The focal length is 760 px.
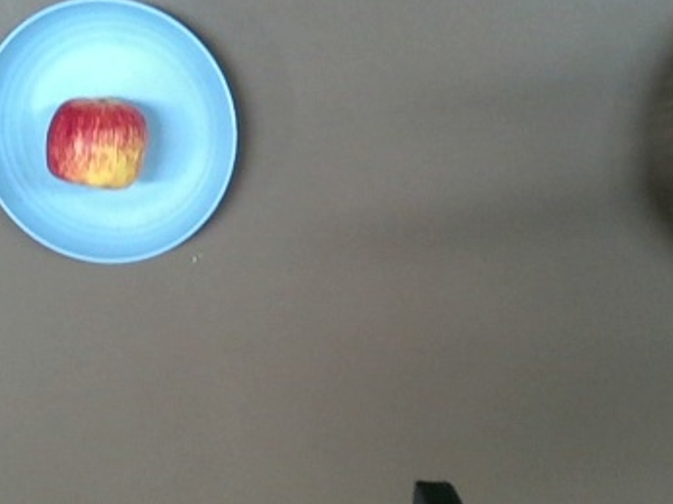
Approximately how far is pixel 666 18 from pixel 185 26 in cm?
35.1

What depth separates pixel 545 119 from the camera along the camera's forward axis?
0.59 meters

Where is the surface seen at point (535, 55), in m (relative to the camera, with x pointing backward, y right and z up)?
(-0.577, 0.146, 0.146)

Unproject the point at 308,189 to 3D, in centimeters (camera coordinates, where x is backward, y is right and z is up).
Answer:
(-59.2, -2.3, 4.9)

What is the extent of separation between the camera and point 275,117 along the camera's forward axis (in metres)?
0.57

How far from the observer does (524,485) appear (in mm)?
674

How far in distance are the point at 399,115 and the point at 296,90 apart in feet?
0.27

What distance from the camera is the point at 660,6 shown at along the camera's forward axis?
57.4 cm

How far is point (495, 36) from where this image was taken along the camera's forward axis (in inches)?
22.47

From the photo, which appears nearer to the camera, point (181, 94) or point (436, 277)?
point (181, 94)

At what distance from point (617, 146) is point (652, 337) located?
161mm

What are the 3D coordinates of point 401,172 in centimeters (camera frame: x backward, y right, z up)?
(-59.4, 4.9, 6.2)

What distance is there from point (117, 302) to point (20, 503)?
21.7 cm

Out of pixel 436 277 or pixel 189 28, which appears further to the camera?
pixel 436 277

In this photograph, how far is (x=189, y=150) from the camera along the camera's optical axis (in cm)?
57.0

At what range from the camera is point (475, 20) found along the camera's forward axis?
567 mm

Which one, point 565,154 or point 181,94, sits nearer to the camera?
point 181,94

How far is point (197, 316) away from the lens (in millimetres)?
614

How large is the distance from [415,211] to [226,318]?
17.5cm

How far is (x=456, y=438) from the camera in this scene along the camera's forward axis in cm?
65.8

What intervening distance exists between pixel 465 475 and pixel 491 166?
26.7 cm
